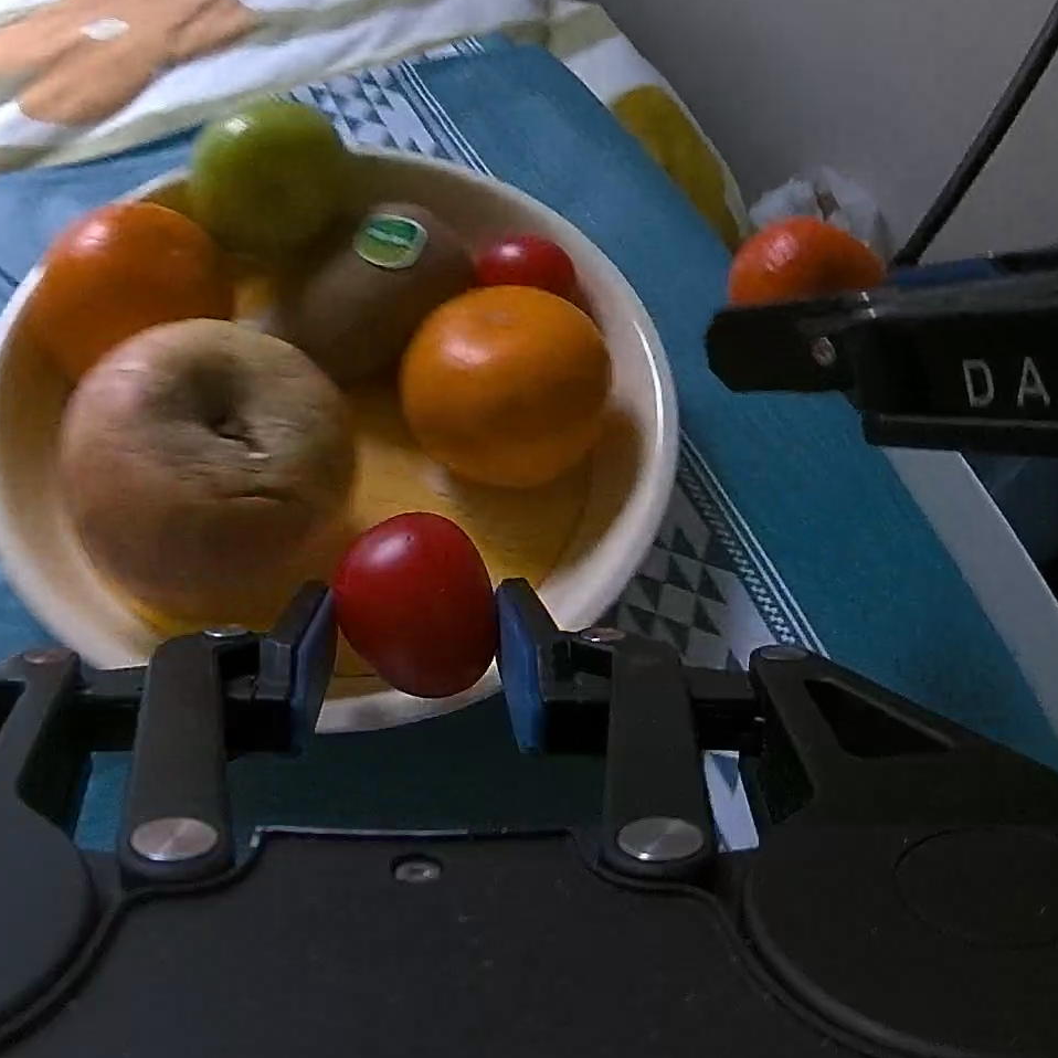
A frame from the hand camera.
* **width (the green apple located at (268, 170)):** 5cm.
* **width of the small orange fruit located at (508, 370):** 5cm.
